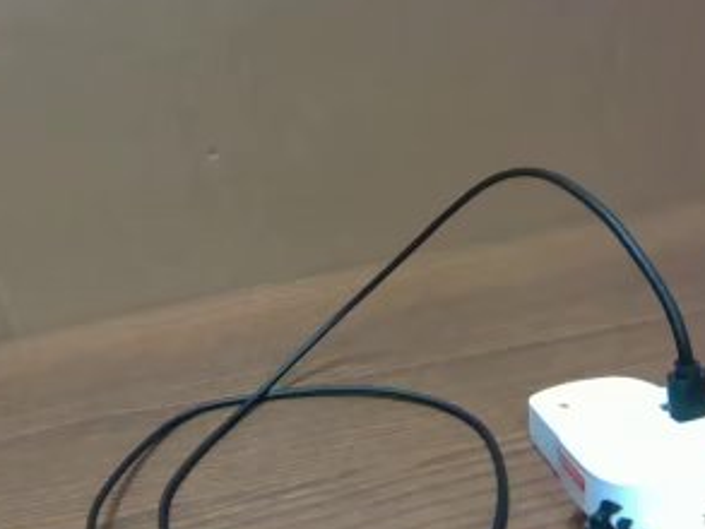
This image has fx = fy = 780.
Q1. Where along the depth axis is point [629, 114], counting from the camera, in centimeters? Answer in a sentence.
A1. The estimated depth of point [629, 114] from the camera is 65.8 cm.

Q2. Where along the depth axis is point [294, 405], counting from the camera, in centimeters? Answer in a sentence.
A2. The estimated depth of point [294, 405] from the camera is 46.7 cm.

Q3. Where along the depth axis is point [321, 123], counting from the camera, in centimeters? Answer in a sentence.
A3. The estimated depth of point [321, 123] from the camera is 60.7 cm.

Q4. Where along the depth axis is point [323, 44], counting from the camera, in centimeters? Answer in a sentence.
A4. The estimated depth of point [323, 44] from the camera is 58.8 cm.

